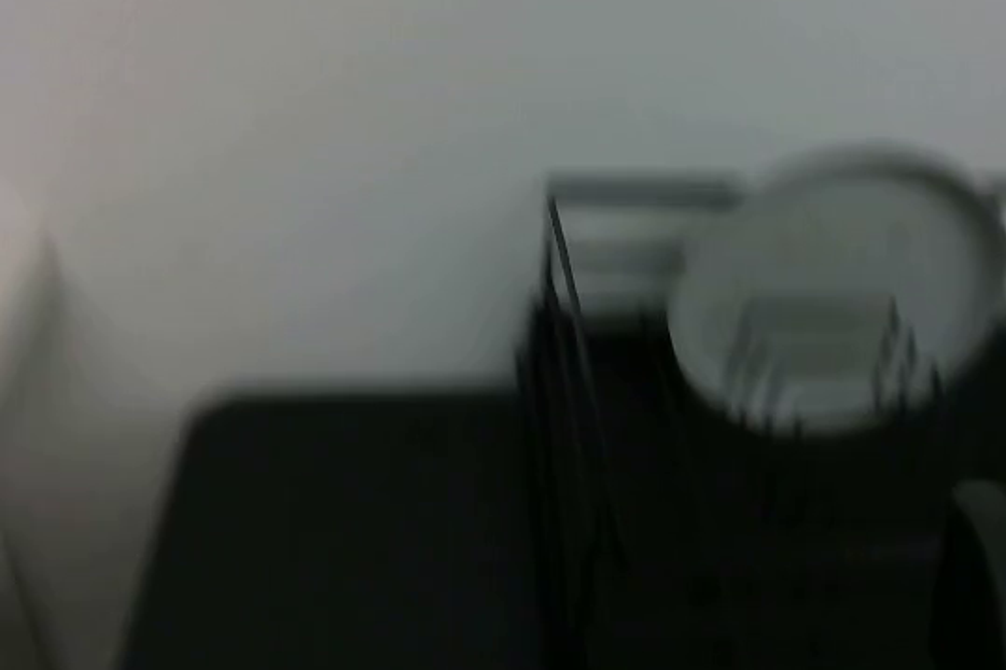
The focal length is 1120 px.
The width across the plate located at <848, 290> works out to 20 centimetres.
Relative to the camera, the plate located at <848, 290> sits at a depth of 65 centimetres.
